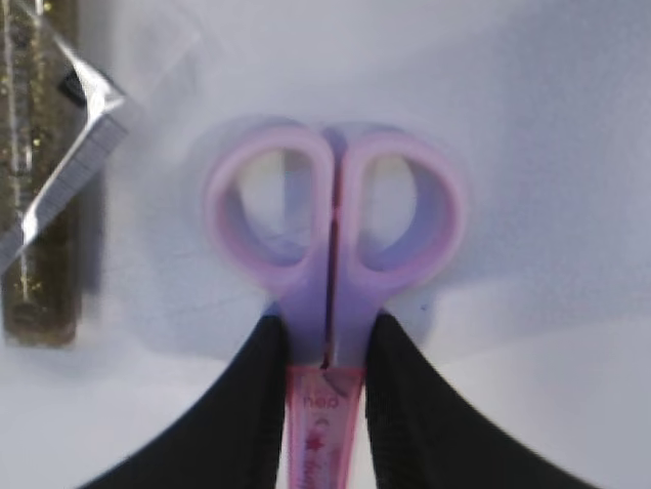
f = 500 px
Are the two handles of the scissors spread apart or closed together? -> Closed together
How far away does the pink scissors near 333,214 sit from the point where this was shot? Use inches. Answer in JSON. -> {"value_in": 4.1}
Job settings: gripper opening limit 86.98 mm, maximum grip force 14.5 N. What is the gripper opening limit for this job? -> 86.98 mm
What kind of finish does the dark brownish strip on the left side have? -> Speckled and glittery
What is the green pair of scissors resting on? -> The scissors are pink, not green; they rest on a pale surface
